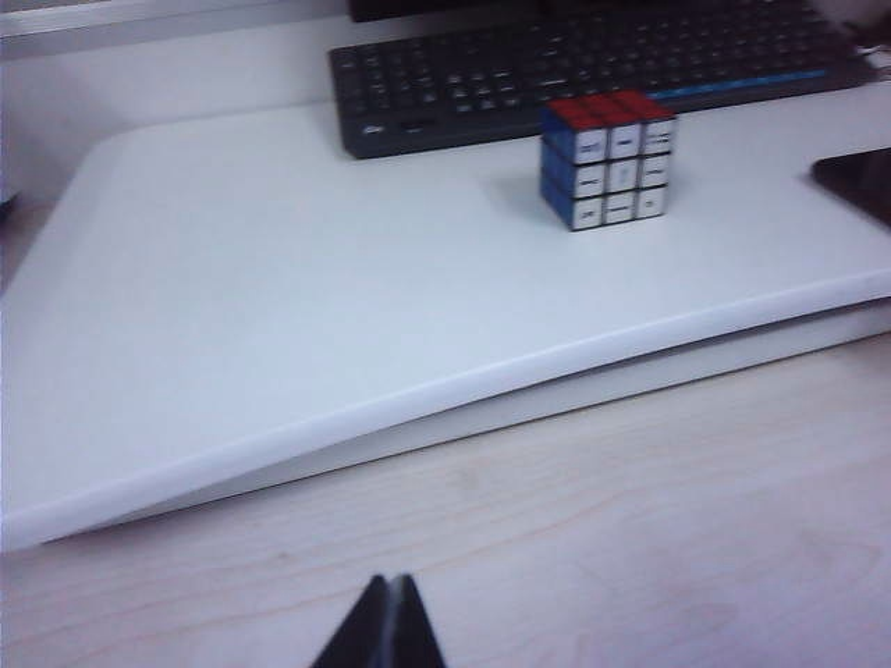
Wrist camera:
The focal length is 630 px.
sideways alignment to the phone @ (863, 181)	right by 9.3 inches
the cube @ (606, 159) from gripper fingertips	11.3 inches
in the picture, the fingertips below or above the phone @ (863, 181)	below
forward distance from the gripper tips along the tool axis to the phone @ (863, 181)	11.5 inches
